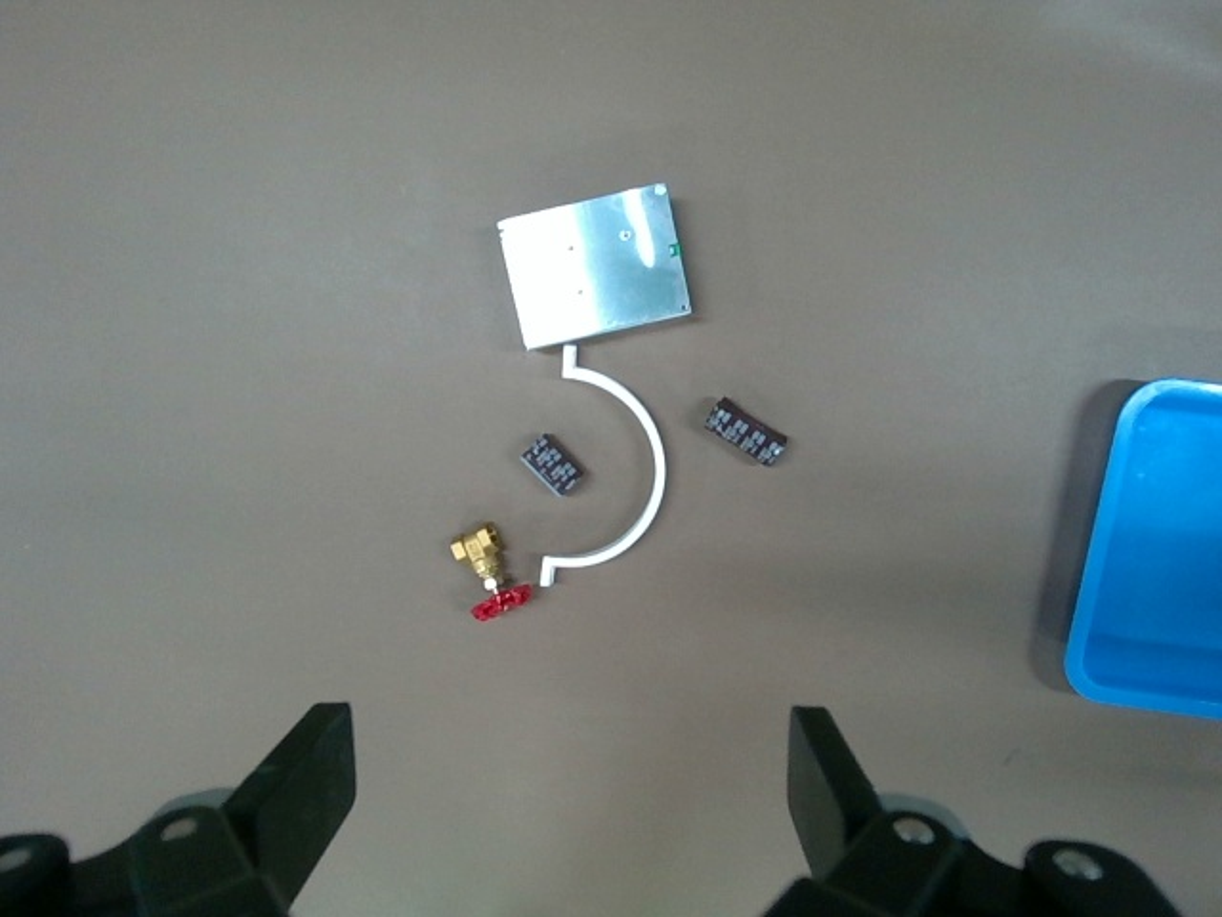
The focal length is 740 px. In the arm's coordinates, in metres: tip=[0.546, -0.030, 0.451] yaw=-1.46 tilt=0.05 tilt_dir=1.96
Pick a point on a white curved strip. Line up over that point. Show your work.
White curved strip: pixel (569, 371)
Where the gripper would land: (630, 485)
Gap right in the image ≈ -0.045 m
Gap up in the image ≈ 0.095 m
Image right, in the arm's axes = (cos(yaw), sin(yaw)) = (cos(-1.46), sin(-1.46)) = (0.111, -0.994)
Image up, in the arm's axes = (-sin(yaw), cos(yaw)) = (0.994, 0.111)
Move = gap right × image right + gap up × image up = -0.045 × (0.111, -0.994) + 0.095 × (0.994, 0.111) = (0.089, 0.055) m
Target = tip + move = (0.546, -0.030) + (0.089, 0.055) = (0.635, 0.025) m
Length of the move = √(0.089² + 0.055²) = 0.105 m
Lined up to begin with (within 0.02 m)? 0.105 ≥ 0.02, so no
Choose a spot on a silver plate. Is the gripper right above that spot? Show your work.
Silver plate: pixel (596, 266)
Where the gripper would land: (630, 485)
Gap right in the image ≈ -0.021 m
Gap up in the image ≈ 0.172 m
Image right, in the arm's axes = (cos(yaw), sin(yaw)) = (cos(-1.46), sin(-1.46)) = (0.111, -0.994)
Image up, in the arm's axes = (-sin(yaw), cos(yaw)) = (0.994, 0.111)
Move = gap right × image right + gap up × image up = -0.021 × (0.111, -0.994) + 0.172 × (0.994, 0.111) = (0.169, 0.040) m
Target = tip + move = (0.546, -0.030) + (0.169, 0.040) = (0.715, 0.010) m
Length of the move = √(0.169² + 0.040²) = 0.174 m
Lined up (within 0.02 m)? 0.174 ≥ 0.02, so no
